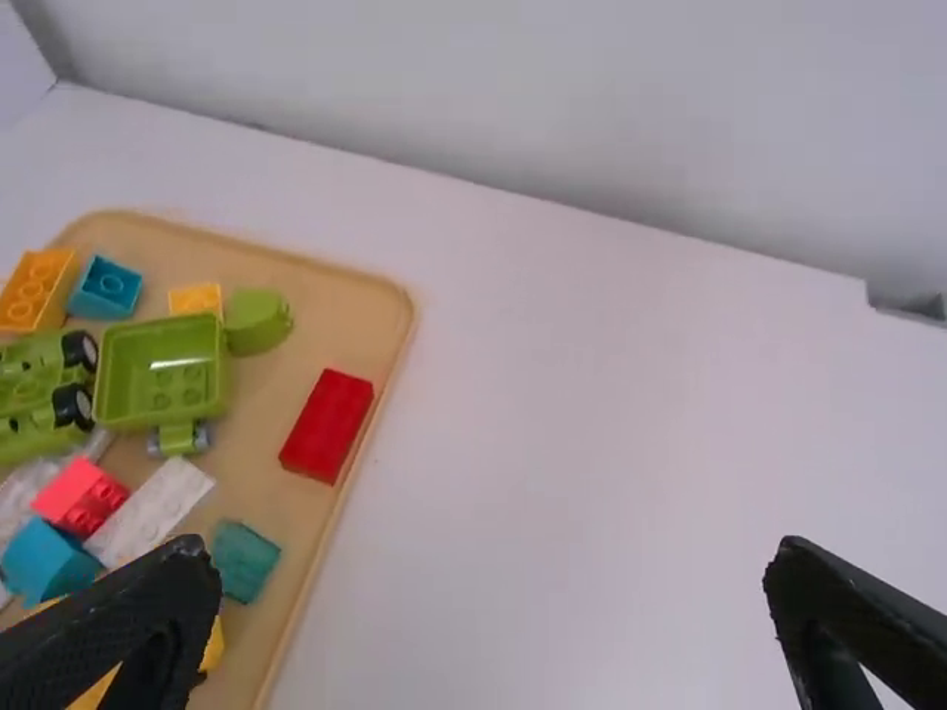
For the red brick @ (x=327, y=426) to have a smaller x coordinate than the long white brick @ (x=151, y=514), which way must the x-axis increase across the image: left or right? left
Which image half, left or right, should the arm drop a lid in so it is on the other side from the red brick @ (x=327, y=426)? right
